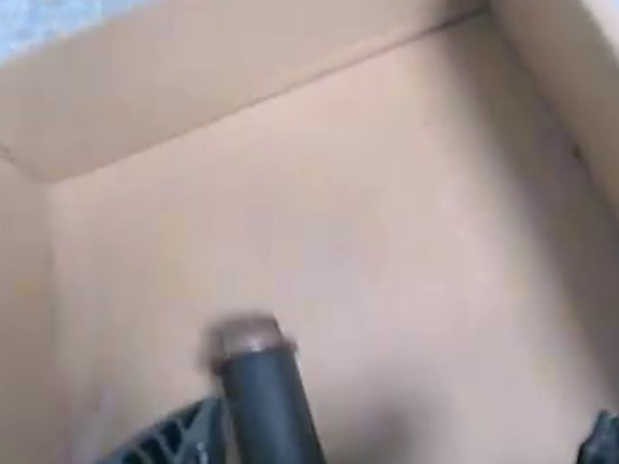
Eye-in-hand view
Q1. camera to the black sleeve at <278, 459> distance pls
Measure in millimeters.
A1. 179

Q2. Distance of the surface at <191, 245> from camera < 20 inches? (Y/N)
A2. Y

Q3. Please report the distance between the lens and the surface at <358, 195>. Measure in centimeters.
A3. 22.2

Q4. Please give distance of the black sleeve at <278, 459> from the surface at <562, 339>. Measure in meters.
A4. 0.071

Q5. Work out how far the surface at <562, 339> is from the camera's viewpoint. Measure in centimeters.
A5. 18.8

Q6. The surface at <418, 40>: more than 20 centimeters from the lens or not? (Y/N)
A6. Y

